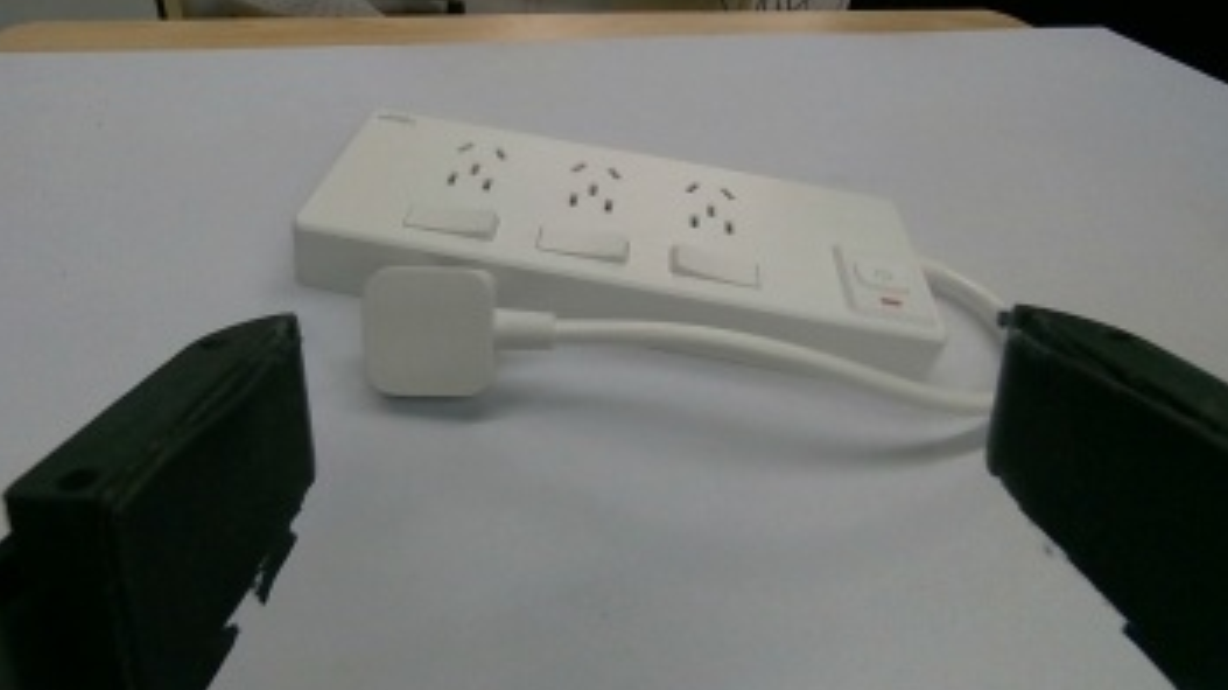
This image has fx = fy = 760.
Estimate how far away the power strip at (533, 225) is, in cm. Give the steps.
Physical size ≈ 21.1 cm
Opposite edges: (313, 194), (926, 282)
Size in the image = √((926 - 313)² + (282 - 194)²) = 619 px
Depth = focal length · physical size / size in the image = 760 · 21.1 / 619 = 25.9 cm
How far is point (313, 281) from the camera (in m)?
0.253
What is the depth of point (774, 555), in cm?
19.9
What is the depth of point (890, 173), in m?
0.379
